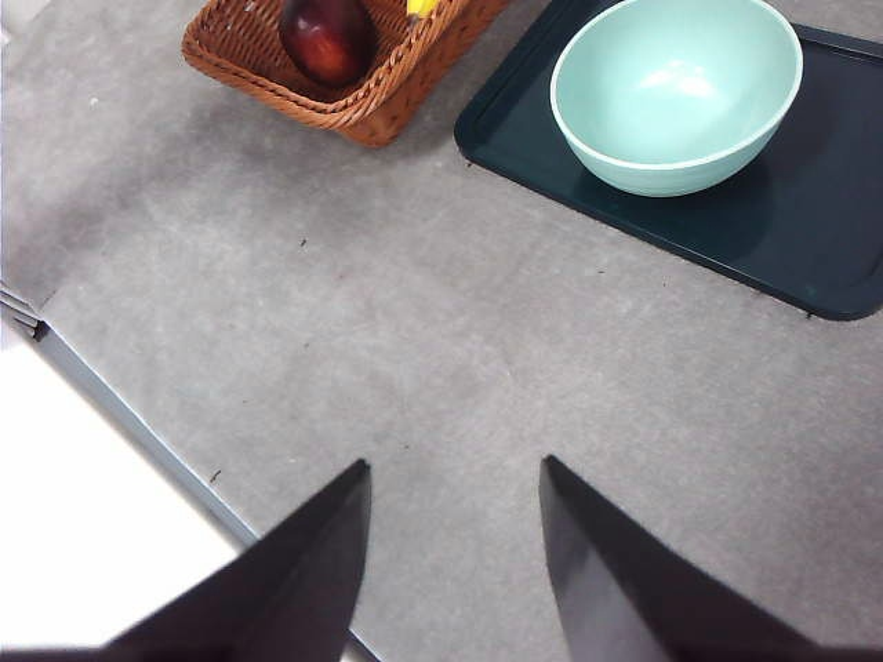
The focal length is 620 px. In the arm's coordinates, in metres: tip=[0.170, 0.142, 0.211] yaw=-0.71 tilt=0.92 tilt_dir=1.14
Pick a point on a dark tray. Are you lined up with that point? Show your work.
Dark tray: pixel (792, 228)
Going straight down, the gripper lands at: (589, 589)
Offset right in the picture: about 0.119 m
Offset up in the picture: about 0.168 m
Picture right, in the arm's axes = (cos(yaw), sin(yaw)) = (cos(-0.71), sin(-0.71)) = (0.758, -0.652)
Picture up, in the arm's axes = (-sin(yaw), cos(yaw)) = (0.652, 0.758)
Move = offset right * picture right + offset up * picture up = 0.119 * (0.758, -0.652) + 0.168 * (0.652, 0.758) = (0.200, 0.050) m
Target = tip + move = (0.170, 0.142) + (0.200, 0.050) = (0.370, 0.192) m
Distance to move = sqrt(0.200^2 + 0.050^2) = 0.206 m
Lined up (within 0.02 m)? 0.206 >= 0.02, so no
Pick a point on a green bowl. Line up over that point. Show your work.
Green bowl: pixel (672, 90)
Going straight down, the gripper lands at: (589, 589)
Offset right in the picture: about 0.076 m
Offset up in the picture: about 0.270 m
Picture right, in the arm's axes = (cos(yaw), sin(yaw)) = (cos(-0.71), sin(-0.71)) = (0.758, -0.652)
Picture up, in the arm's axes = (-sin(yaw), cos(yaw)) = (0.652, 0.758)
Move = offset right * picture right + offset up * picture up = 0.076 * (0.758, -0.652) + 0.270 * (0.652, 0.758) = (0.234, 0.155) m
Target = tip + move = (0.170, 0.142) + (0.234, 0.155) = (0.404, 0.297) m
Distance to move = sqrt(0.234^2 + 0.155^2) = 0.281 m
Lined up before moving (within 0.02 m)? 0.281 >= 0.02, so no
